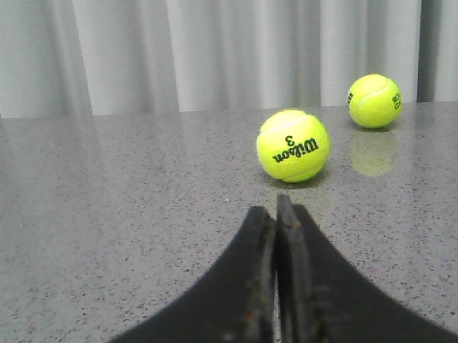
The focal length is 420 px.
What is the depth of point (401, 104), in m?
0.53
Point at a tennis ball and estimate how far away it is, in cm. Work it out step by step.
Pixel: (294, 145)
Edge pixels: (260, 132), (326, 160)
Span in the image = √((326 − 260)² + (160 − 132)²) = 72 px
Actual span ≈ 6.5 cm
Depth = focal length × actual span ÷ span in the image = 420 × 6.5 ÷ 72 = 37.9 cm
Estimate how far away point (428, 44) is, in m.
0.65
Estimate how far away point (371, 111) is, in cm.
50.9
